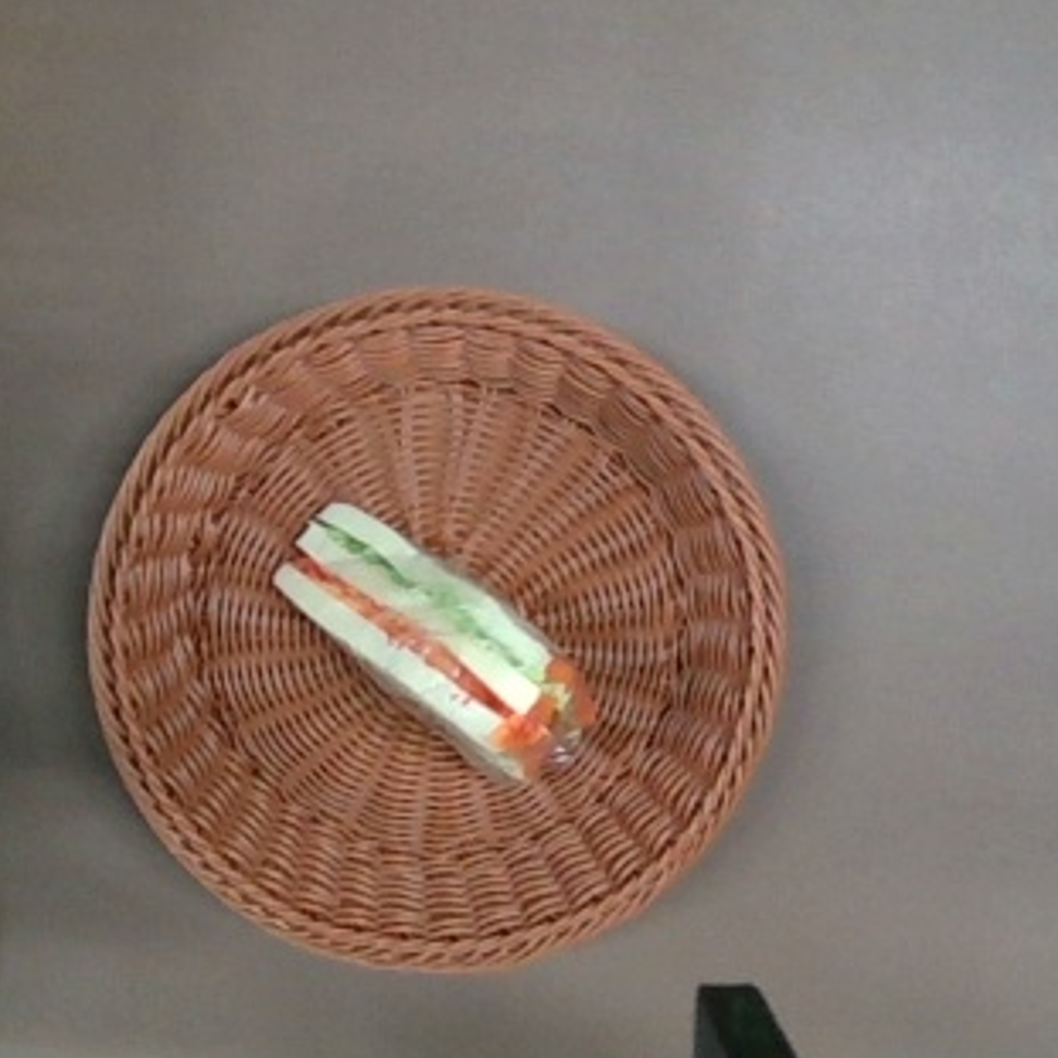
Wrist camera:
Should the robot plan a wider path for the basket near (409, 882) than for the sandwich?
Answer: yes
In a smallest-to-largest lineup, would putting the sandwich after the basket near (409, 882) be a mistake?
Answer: yes
